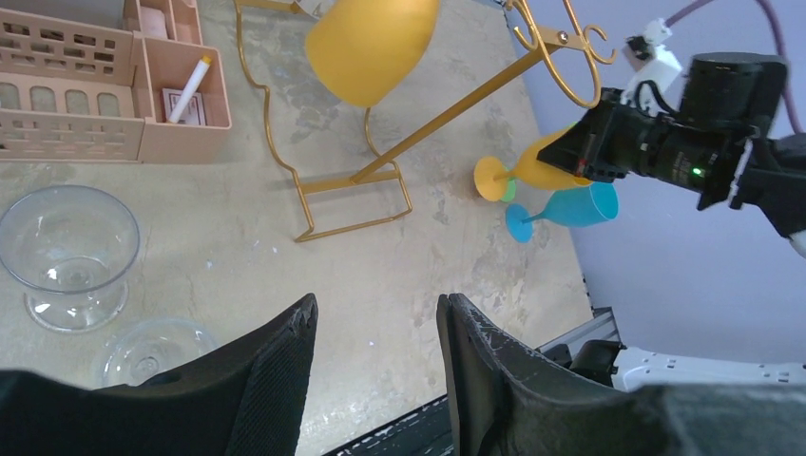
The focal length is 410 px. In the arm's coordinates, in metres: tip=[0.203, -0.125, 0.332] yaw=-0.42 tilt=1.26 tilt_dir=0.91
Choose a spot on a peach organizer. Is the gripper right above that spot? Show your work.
Peach organizer: pixel (85, 73)
Spot straight below the gripper: (201, 348)
Offset right in the picture ≈ -0.145 m
Offset up in the picture ≈ 0.239 m
Picture right, in the arm's axes = (cos(yaw), sin(yaw)) = (cos(-0.42), sin(-0.42)) = (0.913, -0.408)
Picture up, in the arm's axes = (-sin(yaw), cos(yaw)) = (0.408, 0.913)
Move = offset right × picture right + offset up × picture up = -0.145 × (0.913, -0.408) + 0.239 × (0.408, 0.913) = (-0.035, 0.277) m
Target = tip + move = (0.203, -0.125) + (-0.035, 0.277) = (0.168, 0.152) m
Distance to move = √((-0.035)² + 0.277²) = 0.279 m
Lined up (within 0.02 m)? 0.279 ≥ 0.02, so no
